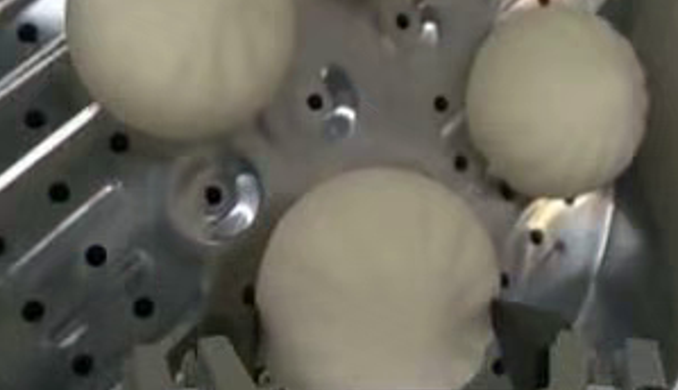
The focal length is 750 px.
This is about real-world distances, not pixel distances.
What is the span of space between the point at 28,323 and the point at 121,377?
0.033m

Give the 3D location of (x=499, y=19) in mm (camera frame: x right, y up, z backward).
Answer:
(66, 72, -302)

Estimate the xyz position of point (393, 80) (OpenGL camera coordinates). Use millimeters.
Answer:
(21, 45, -289)

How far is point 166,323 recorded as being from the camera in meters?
0.248

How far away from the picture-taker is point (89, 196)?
0.798ft

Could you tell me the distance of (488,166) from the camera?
11.37 inches

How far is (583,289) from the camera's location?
11.72 inches

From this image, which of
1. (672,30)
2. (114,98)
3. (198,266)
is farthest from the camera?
(672,30)

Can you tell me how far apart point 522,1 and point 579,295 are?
0.400 ft

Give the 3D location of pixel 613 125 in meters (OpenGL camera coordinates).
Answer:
(0.098, 0.025, -0.264)

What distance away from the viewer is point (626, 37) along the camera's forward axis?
0.296 m

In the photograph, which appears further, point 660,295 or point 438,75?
point 438,75

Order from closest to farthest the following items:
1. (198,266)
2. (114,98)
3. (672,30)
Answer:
1. (114,98)
2. (198,266)
3. (672,30)

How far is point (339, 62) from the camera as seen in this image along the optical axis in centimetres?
28.1

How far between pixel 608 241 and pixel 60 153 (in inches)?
8.21

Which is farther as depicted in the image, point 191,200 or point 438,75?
point 438,75

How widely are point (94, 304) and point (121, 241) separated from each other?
0.022 m

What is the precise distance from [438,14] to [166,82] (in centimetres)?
13.0

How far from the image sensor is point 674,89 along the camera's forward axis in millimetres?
279

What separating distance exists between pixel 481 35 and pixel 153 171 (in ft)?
0.466

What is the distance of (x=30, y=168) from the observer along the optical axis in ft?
0.780

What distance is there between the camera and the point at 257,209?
263mm

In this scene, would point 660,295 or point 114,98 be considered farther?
point 660,295
